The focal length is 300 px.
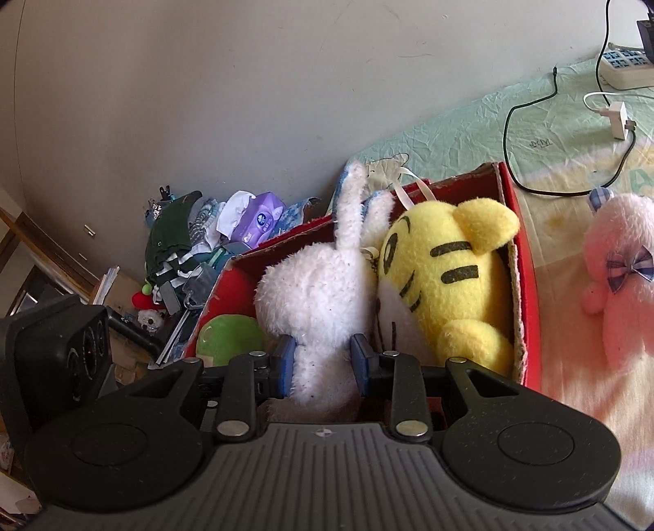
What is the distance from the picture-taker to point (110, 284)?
100.5 cm

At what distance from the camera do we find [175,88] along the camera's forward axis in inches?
23.44

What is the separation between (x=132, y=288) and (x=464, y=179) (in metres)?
1.249

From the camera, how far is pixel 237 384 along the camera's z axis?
0.074 m

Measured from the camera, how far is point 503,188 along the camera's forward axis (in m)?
0.140

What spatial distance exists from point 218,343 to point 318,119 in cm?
53.4

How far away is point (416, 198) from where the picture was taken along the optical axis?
0.636 feet

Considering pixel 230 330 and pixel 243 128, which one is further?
pixel 243 128

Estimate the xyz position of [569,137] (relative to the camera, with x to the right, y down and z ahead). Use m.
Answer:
(0.309, -0.162, 0.268)

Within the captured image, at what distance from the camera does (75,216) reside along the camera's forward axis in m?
1.249

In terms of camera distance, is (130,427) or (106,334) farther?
(106,334)

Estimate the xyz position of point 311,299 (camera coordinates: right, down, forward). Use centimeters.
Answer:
(-0.6, 1.5, 13.4)

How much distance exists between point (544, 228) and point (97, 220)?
5.529 ft

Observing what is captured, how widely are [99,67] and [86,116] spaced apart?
0.760 ft

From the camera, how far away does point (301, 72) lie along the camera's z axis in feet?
1.726

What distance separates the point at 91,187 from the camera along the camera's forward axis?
3.302 ft

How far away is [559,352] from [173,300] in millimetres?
742

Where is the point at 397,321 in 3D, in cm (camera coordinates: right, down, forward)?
(3.1, 2.4, 12.9)

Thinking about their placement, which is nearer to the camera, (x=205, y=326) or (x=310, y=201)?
(x=205, y=326)

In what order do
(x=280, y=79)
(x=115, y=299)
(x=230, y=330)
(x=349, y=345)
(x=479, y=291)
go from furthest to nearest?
(x=115, y=299)
(x=280, y=79)
(x=230, y=330)
(x=349, y=345)
(x=479, y=291)

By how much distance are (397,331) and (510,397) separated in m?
0.070

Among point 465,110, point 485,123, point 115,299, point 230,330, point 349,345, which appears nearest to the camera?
point 349,345

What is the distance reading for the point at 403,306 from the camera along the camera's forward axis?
13.1 cm
